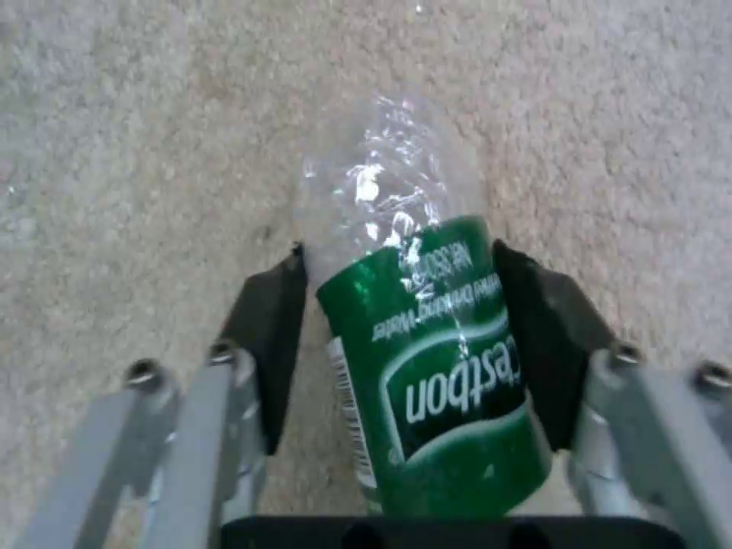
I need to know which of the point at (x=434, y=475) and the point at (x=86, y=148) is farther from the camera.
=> point at (x=86, y=148)
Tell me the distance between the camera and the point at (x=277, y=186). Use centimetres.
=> 15.0
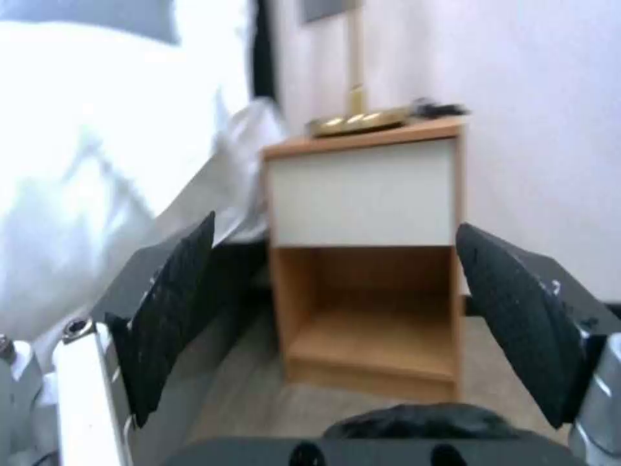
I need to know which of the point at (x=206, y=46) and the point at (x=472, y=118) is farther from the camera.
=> point at (x=472, y=118)
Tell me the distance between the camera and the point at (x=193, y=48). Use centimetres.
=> 64.9
